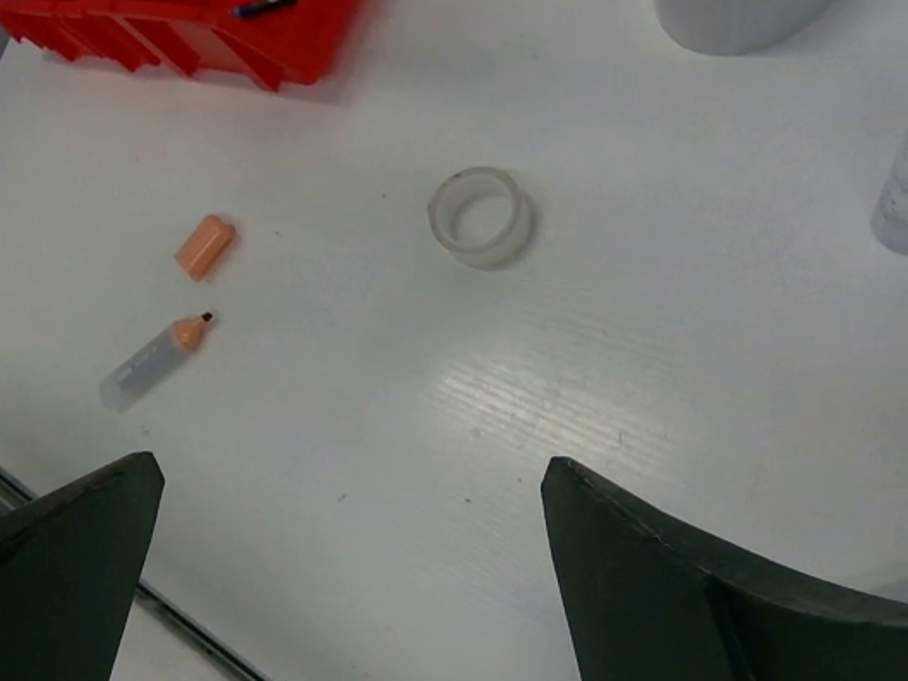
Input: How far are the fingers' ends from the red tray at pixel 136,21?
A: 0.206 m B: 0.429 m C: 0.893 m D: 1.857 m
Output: B
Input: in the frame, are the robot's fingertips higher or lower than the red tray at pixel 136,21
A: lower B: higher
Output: A
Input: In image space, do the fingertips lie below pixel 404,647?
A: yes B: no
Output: B
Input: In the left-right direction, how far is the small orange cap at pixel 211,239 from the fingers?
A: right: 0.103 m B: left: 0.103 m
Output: B
